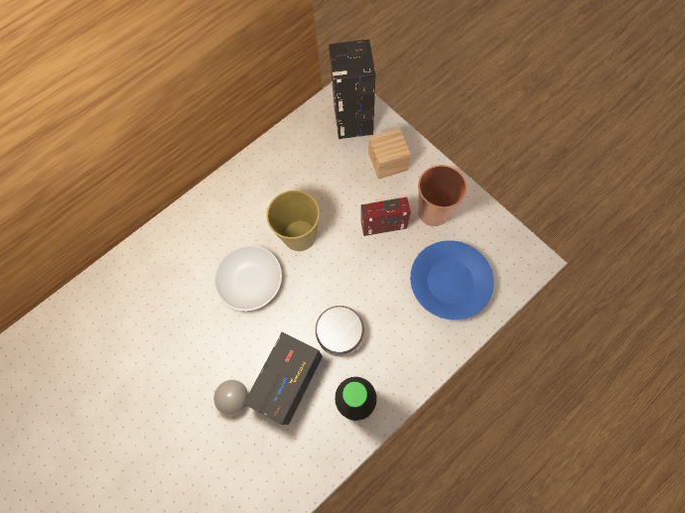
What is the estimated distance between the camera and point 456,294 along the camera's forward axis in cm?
87.4

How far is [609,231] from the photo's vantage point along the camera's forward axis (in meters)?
1.549

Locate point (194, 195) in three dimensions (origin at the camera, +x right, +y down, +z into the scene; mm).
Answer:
(-297, -121, 964)

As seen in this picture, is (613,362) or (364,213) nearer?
(364,213)

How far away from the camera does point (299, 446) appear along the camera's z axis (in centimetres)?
80.4

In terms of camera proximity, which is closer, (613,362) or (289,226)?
(289,226)

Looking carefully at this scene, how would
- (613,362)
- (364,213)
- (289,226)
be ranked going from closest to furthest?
(364,213)
(289,226)
(613,362)

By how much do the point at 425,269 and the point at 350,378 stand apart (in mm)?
281

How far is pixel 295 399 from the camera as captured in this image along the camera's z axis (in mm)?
763

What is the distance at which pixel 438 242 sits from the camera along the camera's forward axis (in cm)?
89.3

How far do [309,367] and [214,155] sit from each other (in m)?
0.613

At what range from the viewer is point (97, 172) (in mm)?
927

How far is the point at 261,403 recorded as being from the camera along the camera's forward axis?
2.474 feet

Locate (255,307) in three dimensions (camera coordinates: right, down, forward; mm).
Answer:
(-154, 90, 858)

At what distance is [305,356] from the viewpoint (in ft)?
2.543

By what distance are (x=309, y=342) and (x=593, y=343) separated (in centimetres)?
98.9

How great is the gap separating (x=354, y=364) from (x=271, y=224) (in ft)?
0.929

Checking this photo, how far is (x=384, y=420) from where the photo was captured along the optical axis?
0.812 metres

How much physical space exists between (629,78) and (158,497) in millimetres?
1925

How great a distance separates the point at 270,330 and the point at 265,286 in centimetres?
8.3

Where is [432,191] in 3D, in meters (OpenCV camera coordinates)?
(0.168, -0.123, 0.911)

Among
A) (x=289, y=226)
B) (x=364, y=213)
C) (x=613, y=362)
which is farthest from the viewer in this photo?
(x=613, y=362)
